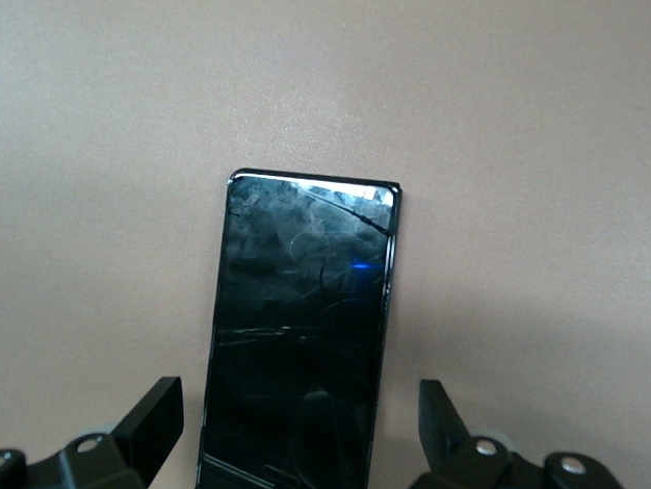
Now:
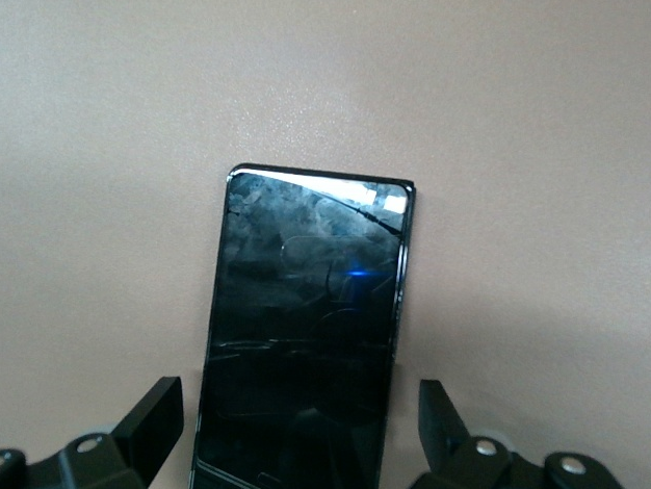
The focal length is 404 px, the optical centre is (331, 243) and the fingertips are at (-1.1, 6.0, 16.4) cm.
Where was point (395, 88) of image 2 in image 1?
[383, 96]
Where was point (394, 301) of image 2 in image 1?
[383, 293]
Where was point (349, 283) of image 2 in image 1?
[342, 277]
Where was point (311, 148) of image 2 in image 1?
[305, 153]
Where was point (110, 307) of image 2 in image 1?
[122, 302]
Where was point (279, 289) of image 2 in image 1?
[277, 284]
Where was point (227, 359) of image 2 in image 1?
[233, 346]
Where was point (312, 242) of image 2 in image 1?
[307, 241]
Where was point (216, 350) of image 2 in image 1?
[223, 337]
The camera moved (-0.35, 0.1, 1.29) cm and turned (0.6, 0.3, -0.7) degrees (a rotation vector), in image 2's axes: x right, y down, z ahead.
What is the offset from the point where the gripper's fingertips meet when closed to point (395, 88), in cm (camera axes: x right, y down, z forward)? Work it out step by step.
Same point in image 1: (383, 96)
Lens distortion: small
With the camera's turn undone = (383, 96) rotated by (-0.6, -0.3, 0.7) degrees = (382, 101)
Disparity in x = 382 - 395 = -13 px
Pixels from centre = 382 - 331 = 51 px
Depth = (focal length × move right - pixels from centre × move ahead) / disparity = (404 × (-0.35) - 51 × 1.29) / (-13) = (-141.4 - 65.79) / (-13) = -207.19 / (-13) = 15.9 cm
Right of the camera = (x - centre x) × depth / focal length = (395 - 331) × 15.9 / 404 = 2.5 cm
Down from the camera = (y - centre y) × depth / focal length = (88 - 243) × 15.9 / 404 = -6.1 cm
Offset = (right, down, depth) - fingertips = (2.5, -6.1, 15.9) - (-1.1, 6.0, 16.4) = (3.6, -12.1, -0.5) cm
Between the fingers? no
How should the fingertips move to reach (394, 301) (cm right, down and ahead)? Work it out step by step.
Same point in image 1: (383, 293)
Lens distortion: small
With the camera's turn undone = (383, 293) rotated by (-0.6, -0.3, 0.7) degrees = (380, 298)
Disparity in x = 380 - 394 = -14 px
Pixels from centre = 380 - 331 = 49 px
Depth = (focal length × move right - pixels from centre × move ahead) / disparity = (404 × (-0.35) - 49 × 1.29) / (-14) = (-141.4 - 63.21) / (-14) = -204.61 / (-14) = 14.6 cm
Right of the camera = (x - centre x) × depth / focal length = (394 - 331) × 14.6 / 404 = 2.3 cm
Down from the camera = (y - centre y) × depth / focal length = (301 - 243) × 14.6 / 404 = 2.1 cm
Offset = (right, down, depth) - fingertips = (2.3, 2.1, 14.6) - (-1.1, 6.0, 16.4) = (3.4, -3.9, -1.8) cm
Between the fingers? no
